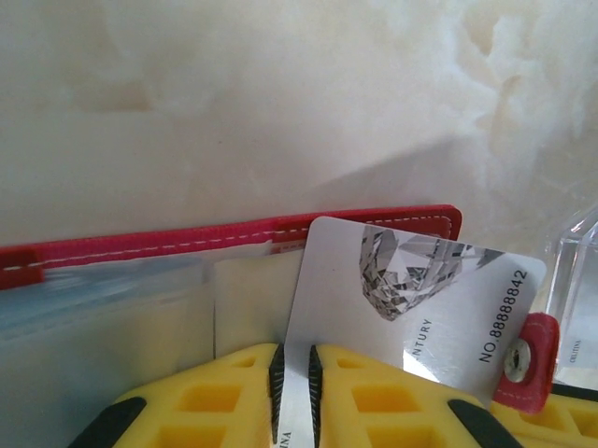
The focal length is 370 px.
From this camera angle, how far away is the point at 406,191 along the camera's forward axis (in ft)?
0.325

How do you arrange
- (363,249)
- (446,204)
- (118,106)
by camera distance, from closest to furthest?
1. (118,106)
2. (363,249)
3. (446,204)

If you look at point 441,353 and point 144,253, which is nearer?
point 144,253

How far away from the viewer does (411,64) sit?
3.30 inches

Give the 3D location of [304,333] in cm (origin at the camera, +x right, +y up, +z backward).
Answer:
(0.3, -2.6, -9.0)

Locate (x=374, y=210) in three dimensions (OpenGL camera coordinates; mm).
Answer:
(21, 4, -94)

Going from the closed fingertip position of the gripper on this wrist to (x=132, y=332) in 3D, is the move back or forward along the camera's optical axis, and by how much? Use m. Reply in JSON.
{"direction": "back", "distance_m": 0.020}

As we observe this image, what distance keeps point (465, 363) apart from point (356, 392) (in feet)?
0.121

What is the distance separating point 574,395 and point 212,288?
10.8cm

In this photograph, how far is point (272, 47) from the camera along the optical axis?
0.218ft

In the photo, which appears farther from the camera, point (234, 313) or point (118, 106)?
point (234, 313)

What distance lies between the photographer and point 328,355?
8.2 cm

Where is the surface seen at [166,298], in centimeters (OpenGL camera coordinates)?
(-2.6, -1.5, -7.5)

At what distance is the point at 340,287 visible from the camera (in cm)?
8.7

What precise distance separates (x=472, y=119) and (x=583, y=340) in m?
0.159

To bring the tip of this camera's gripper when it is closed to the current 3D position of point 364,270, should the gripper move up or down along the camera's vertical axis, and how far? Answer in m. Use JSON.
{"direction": "up", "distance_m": 0.024}

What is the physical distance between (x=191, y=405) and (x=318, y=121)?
2.44 inches

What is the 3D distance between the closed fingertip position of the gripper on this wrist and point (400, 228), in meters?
0.044

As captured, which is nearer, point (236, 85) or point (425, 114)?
point (236, 85)

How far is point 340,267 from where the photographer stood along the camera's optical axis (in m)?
0.086

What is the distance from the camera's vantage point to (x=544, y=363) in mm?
81

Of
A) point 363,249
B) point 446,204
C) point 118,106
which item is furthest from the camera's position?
point 446,204

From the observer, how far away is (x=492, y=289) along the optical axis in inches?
3.32

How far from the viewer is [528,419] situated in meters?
0.100

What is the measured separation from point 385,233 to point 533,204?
0.290 feet

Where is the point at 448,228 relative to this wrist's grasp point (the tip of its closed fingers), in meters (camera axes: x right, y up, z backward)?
(0.045, 0.034, -0.014)
